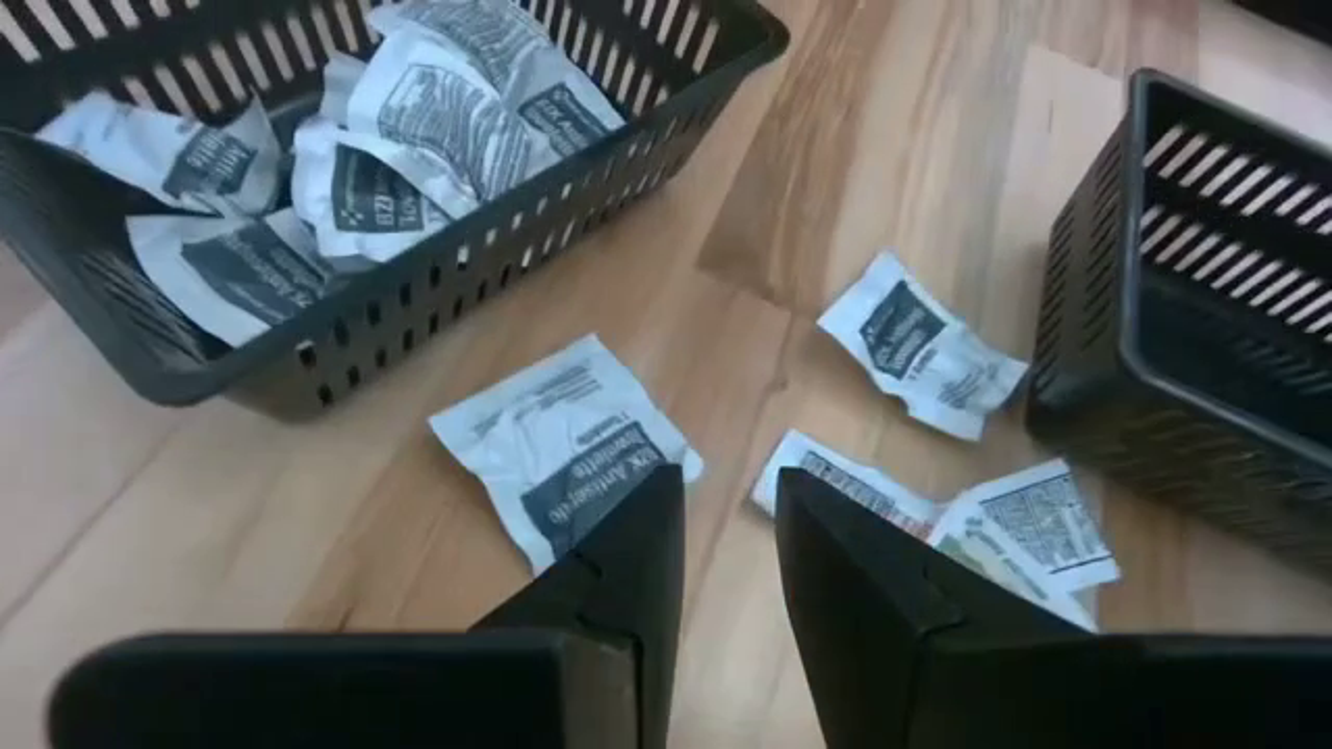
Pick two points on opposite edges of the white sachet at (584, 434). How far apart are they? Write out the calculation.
Actual span: about 4.5 cm
Endpoints: (489, 492), (648, 396)
Span in pixels = sqrt((648 - 489)^2 + (492 - 396)^2) = 186 px
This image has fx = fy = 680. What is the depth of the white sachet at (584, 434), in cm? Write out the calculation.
Depth = focal length * actual span / span in pixels = 680 * 4.5 / 186 = 16.5 cm
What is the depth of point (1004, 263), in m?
0.222
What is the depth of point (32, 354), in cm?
14.8
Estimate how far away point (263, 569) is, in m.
0.138
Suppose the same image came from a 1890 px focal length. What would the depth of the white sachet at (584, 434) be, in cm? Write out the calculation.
Depth = focal length * actual span / span in pixels = 1890 * 4.5 / 186 = 45.7 cm
